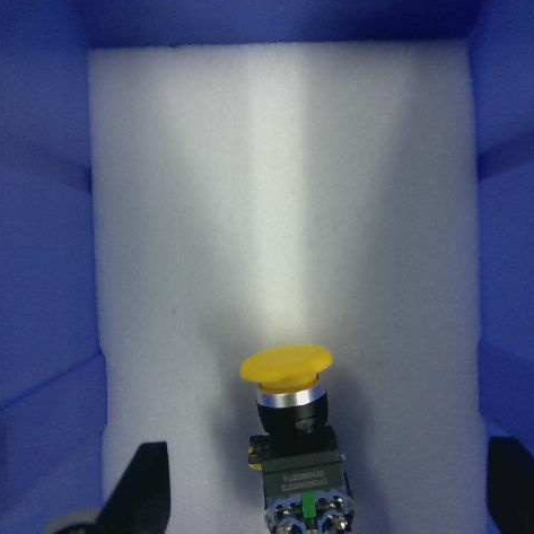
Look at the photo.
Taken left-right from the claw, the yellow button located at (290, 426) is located 1 centimeter left.
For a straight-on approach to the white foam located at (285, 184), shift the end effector 1 centimeter left and 8 centimeters up.
